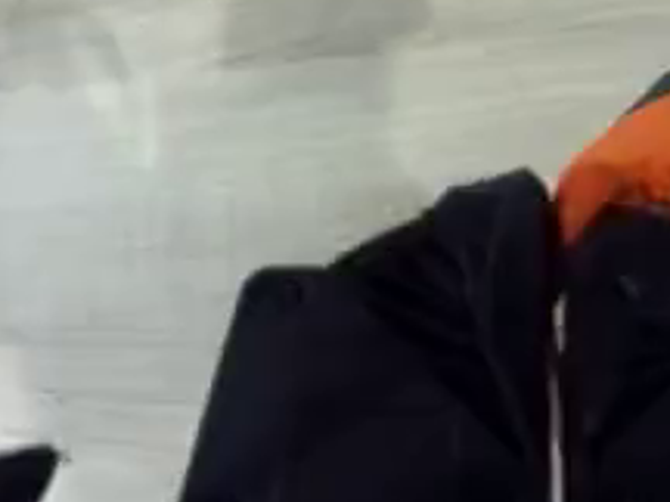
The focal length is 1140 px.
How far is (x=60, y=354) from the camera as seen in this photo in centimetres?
45.4

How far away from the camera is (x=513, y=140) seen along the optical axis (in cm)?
34.3

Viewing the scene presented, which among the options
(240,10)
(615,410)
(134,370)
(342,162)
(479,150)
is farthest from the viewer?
(134,370)

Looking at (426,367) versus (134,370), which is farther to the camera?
(134,370)

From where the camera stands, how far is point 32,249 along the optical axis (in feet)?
1.52

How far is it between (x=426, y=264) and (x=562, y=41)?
197 millimetres

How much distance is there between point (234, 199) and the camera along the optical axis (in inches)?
16.02

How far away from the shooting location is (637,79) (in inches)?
12.57

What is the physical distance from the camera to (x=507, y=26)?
0.34m

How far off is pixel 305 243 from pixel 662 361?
0.26 meters

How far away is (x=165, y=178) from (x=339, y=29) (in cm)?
8.9

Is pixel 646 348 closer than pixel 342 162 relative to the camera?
Yes

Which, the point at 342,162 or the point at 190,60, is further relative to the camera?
the point at 190,60

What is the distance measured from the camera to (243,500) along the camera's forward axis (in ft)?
0.40

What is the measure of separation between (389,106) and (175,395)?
130mm

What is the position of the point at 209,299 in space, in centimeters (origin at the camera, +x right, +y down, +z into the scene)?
(-4.2, 1.6, 41.3)

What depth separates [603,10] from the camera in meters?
0.33

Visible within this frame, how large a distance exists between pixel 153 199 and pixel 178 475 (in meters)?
0.10

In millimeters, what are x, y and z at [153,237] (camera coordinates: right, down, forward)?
(-63, -6, 428)

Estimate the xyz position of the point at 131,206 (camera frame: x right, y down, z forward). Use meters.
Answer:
(-0.072, -0.017, 0.434)

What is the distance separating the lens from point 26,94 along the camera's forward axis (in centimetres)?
46.7

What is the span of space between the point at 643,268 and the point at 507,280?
0.060 feet

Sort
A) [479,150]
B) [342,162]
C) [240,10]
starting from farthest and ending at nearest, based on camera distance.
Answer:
[240,10] → [342,162] → [479,150]
